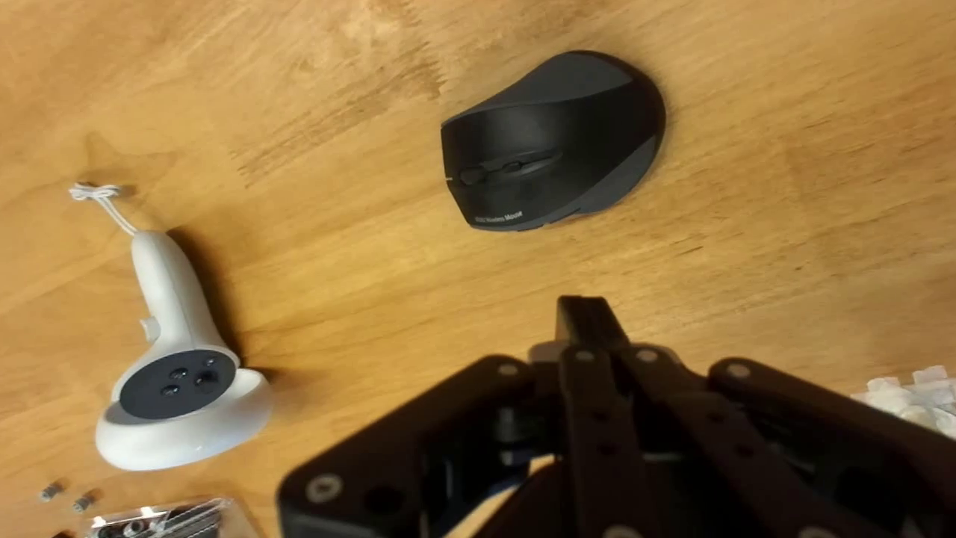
- Suppose the robot wants the white handheld controller near [180, 335] to leave its view as fast as possible. Should it rotate the camera left or right?
- Right.
- If the white handheld controller near [180, 335] slid sideways at a constant speed, which way, left or right, would get it out of the photo later?
- Right.
